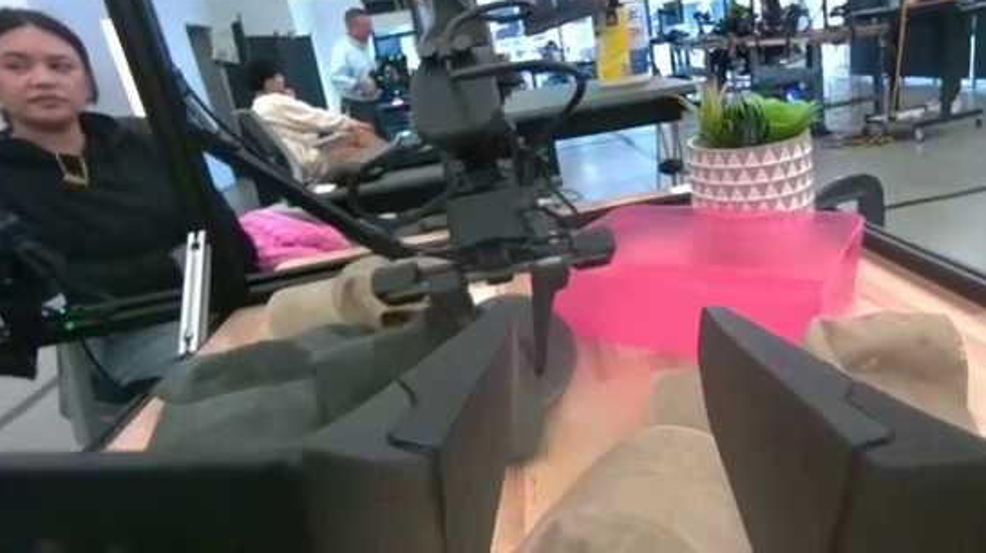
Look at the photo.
The arm's lateral step to align the jaws with the tan hat at pixel (898, 351) is 0.187 m to the right.
The estimated depth of the tan hat at pixel (898, 351) from the camera is 0.341 m.
